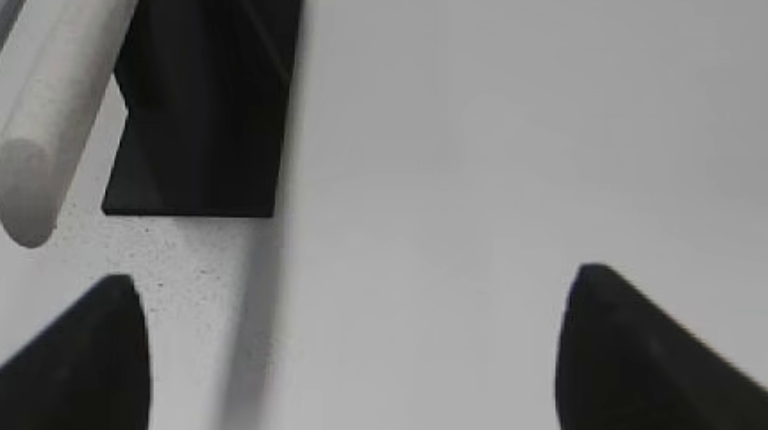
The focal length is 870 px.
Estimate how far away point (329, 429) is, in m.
0.331
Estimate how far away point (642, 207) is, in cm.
38.7
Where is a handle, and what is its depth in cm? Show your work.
Location: (74, 72)
Opposite edges: (36, 61), (106, 87)
Size in pixels = sqrt((106 - 36)**2 + (87 - 61)**2) = 75 px
Actual size ~ 2.1 cm
Distance = focal length * actual size / size in pixels = 870 * 2.1 / 75 = 24.4 cm
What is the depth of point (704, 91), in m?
0.428
